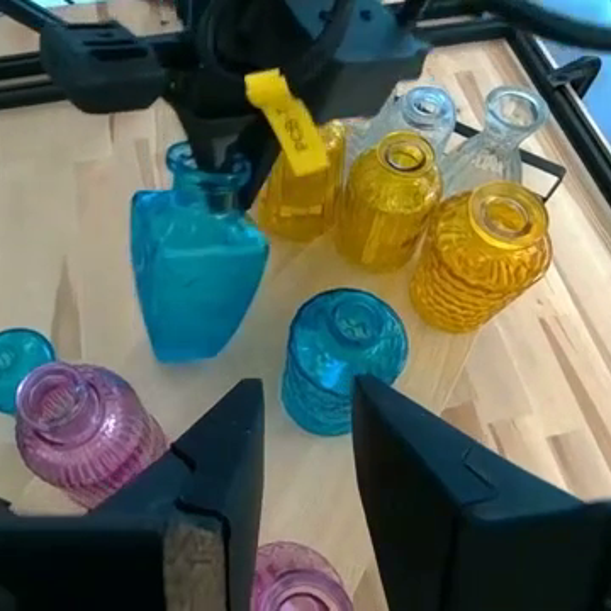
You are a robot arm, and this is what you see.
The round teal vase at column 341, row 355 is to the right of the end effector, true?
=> yes
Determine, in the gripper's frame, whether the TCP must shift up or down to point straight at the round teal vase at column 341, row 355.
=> down
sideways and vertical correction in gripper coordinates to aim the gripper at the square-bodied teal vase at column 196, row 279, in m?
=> 0.043 m to the left; 0.037 m down
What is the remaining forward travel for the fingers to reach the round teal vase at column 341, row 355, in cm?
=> around 15.6 cm
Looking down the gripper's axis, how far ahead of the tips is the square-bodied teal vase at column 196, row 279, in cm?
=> around 19.5 cm
